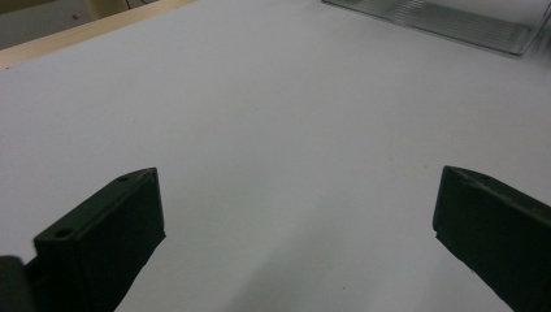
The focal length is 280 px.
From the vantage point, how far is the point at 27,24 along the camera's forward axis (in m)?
1.65

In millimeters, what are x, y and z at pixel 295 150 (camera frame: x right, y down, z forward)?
(15, -4, 211)

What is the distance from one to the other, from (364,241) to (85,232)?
0.14 m

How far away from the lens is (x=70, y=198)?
0.578 ft

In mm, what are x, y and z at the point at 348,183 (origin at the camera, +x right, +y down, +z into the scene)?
(50, 19, 191)

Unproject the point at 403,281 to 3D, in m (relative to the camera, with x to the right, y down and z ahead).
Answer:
(0.068, 0.067, 0.149)

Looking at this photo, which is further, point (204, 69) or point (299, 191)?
point (204, 69)

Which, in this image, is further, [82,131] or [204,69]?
[204,69]

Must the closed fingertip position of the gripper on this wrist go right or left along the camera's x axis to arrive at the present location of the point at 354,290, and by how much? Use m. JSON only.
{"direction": "right", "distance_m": 0.031}

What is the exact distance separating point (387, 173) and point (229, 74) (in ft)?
0.56

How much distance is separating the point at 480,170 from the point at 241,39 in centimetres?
26.5

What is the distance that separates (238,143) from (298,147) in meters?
0.04

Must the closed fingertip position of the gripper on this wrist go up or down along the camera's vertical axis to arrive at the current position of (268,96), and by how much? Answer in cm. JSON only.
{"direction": "up", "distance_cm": 6.0}

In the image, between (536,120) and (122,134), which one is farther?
(536,120)

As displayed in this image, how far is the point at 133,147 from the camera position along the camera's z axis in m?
0.21

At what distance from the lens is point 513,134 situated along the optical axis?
0.23m

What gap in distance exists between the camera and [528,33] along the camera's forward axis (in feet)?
1.11

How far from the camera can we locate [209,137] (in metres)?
0.22

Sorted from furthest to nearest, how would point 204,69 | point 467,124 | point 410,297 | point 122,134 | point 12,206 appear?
point 204,69
point 467,124
point 122,134
point 12,206
point 410,297

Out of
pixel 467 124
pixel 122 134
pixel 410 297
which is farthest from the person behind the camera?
pixel 467 124

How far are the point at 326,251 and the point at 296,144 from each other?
84 mm

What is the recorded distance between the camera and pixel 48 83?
25.3cm

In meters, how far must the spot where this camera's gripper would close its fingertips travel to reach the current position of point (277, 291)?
0.07

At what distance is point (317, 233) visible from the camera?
0.546 ft

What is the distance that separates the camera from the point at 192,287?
14.4 cm

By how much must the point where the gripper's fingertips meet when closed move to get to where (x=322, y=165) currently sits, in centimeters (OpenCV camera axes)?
(2.4, -0.1, 8.8)

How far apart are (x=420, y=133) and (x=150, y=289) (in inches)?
8.56
